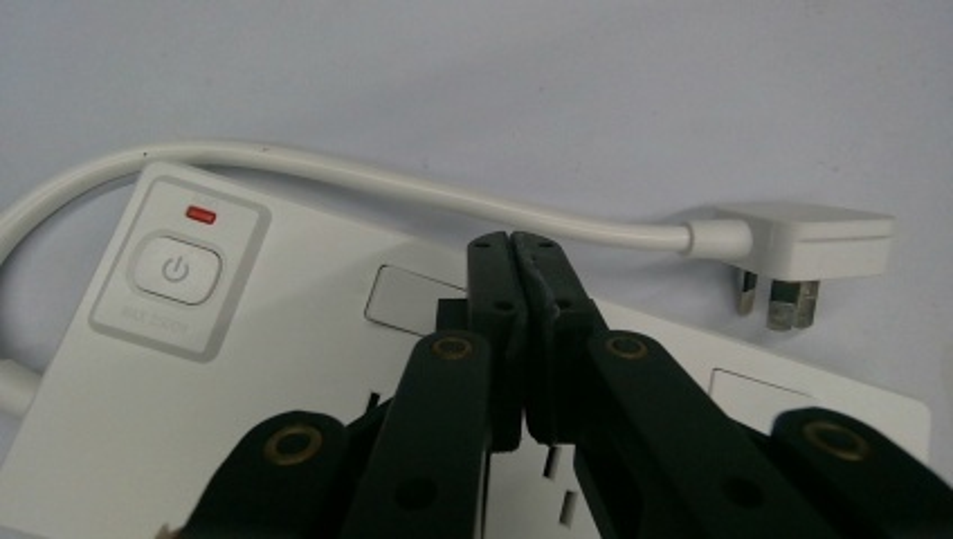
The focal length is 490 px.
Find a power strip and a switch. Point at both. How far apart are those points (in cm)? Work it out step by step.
Power strip: at (257, 311), depth ≈ 11.4 cm
Switch: at (176, 270), depth ≈ 11.1 cm
Difference in the image plane ≈ 2.0 cm
Depth difference = 11.4 − 11.1 = 0.3 cm
Total distance = √(difference in the image plane² + depth difference²) = √(2.0² + 0.3²) = 2.0 cm
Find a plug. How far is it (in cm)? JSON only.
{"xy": [819, 243], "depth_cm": 12.5}
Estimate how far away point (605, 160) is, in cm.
16.0
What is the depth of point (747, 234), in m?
0.13
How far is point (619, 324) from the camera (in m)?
0.12
